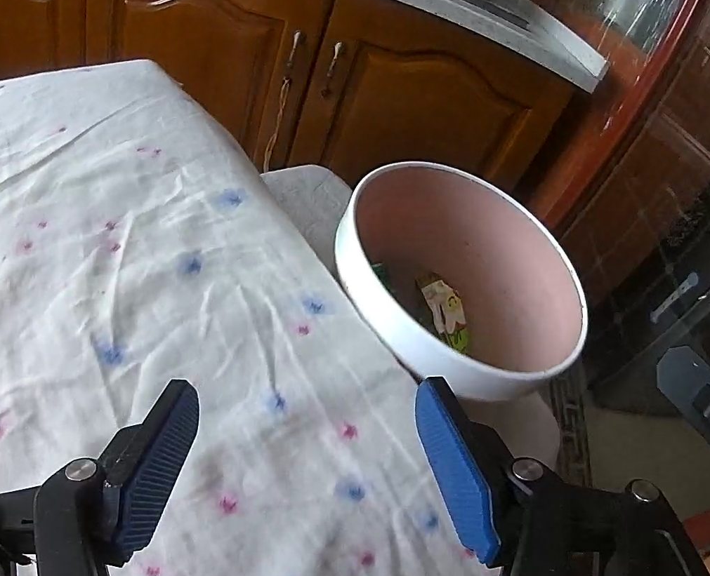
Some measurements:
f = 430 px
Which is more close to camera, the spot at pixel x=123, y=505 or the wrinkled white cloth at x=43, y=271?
the spot at pixel x=123, y=505
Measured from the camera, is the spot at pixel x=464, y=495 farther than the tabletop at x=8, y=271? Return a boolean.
false
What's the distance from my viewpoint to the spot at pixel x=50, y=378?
about 168 millimeters
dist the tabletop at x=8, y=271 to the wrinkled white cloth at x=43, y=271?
about 24 millimeters
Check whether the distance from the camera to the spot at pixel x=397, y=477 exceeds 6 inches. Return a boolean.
true
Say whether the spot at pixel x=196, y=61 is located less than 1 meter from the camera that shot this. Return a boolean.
true
